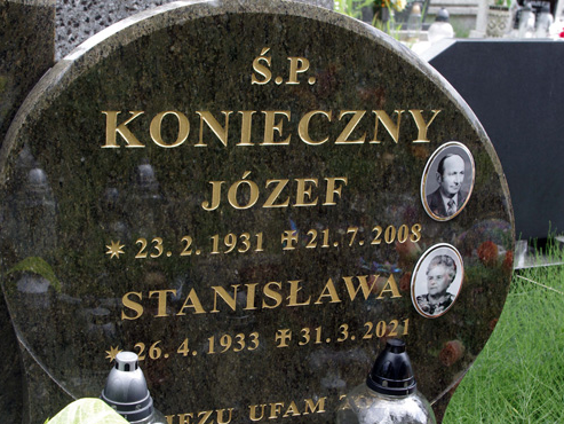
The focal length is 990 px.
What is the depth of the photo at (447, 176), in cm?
156.3
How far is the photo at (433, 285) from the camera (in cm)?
161.1
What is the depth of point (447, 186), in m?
1.56
